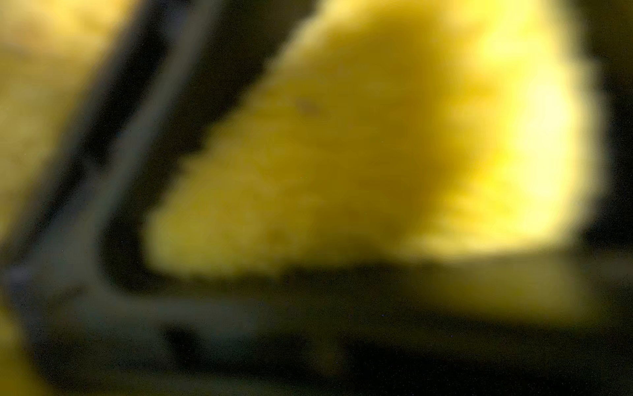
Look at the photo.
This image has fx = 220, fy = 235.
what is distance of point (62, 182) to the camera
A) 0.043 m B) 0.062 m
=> B
